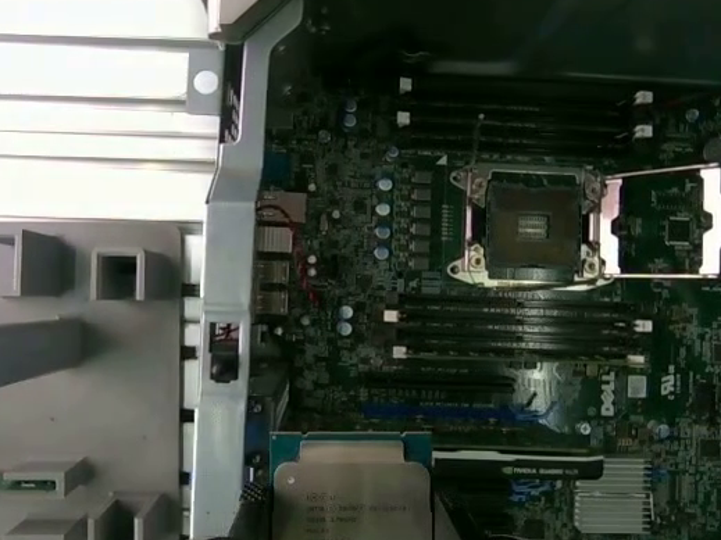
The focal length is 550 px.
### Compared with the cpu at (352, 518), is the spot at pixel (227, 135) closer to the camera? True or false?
false

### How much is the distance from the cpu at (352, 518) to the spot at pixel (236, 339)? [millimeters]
approx. 69 millimeters

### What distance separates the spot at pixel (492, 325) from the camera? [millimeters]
approx. 334 millimeters

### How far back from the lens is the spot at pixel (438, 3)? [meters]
approx. 0.263 meters

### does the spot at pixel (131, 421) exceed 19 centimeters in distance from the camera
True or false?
true

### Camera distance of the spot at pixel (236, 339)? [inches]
approx. 7.1 inches

